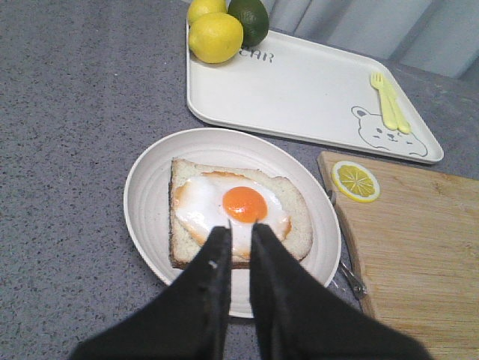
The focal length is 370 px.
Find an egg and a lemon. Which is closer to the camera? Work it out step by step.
Egg: pixel (213, 199), depth ≈ 32.1 cm
Lemon: pixel (353, 179), depth ≈ 41.1 cm
Depths: 32.1 < 41.1
Closer: egg
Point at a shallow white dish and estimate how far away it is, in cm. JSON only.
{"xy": [212, 146], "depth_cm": 38.8}
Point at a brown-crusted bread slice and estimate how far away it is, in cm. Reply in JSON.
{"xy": [183, 247], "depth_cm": 29.0}
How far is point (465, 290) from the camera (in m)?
0.356
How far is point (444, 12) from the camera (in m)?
0.736
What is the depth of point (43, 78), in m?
0.393
